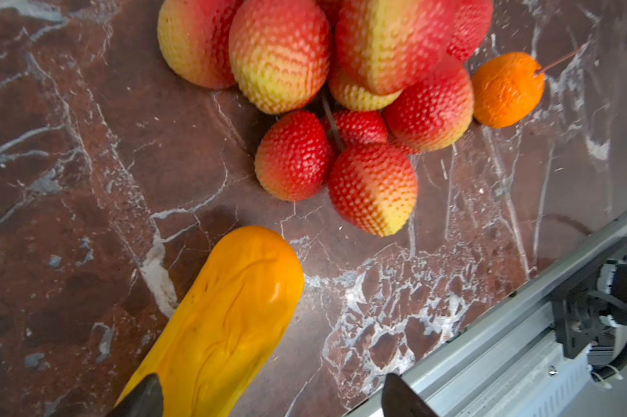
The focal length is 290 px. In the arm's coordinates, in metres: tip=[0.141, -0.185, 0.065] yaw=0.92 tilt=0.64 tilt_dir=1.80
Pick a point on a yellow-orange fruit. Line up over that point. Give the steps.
Yellow-orange fruit: at (231, 318)
Spot straight below the gripper: (248, 368)
Error right in the picture ≈ -0.007 m
Error up in the picture ≈ 0.019 m
Picture right, in the arm's axes = (cos(yaw), sin(yaw)) = (cos(0.92), sin(0.92)) = (0.606, 0.796)
Picture up, in the arm's axes = (-sin(yaw), cos(yaw)) = (-0.796, 0.606)
Move = error right × picture right + error up × picture up = -0.007 × (0.606, 0.796) + 0.019 × (-0.796, 0.606) = (-0.019, 0.006) m
New position = tip + move = (0.141, -0.185) + (-0.019, 0.006) = (0.122, -0.179) m
Distance to move = √((-0.019)² + 0.006²) = 0.01992 m
Lined up already (within 0.02 m)? 0.01992 < 0.02, so yes
